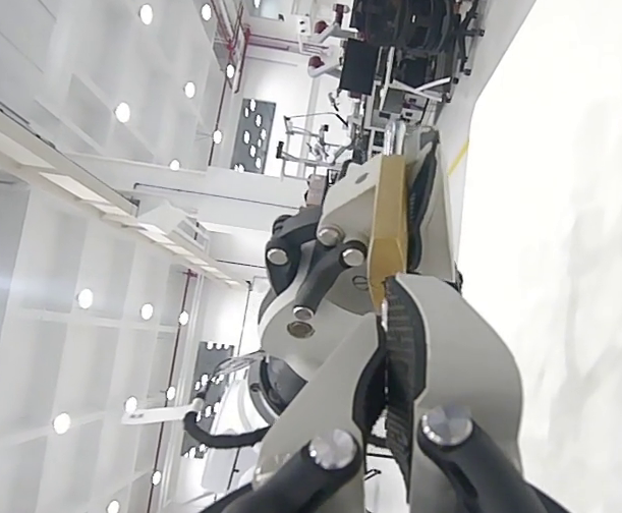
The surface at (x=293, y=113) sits 22.8ft from the camera.
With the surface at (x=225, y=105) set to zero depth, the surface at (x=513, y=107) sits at -21.6ft.
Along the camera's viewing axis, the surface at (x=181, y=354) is 22.7ft out.
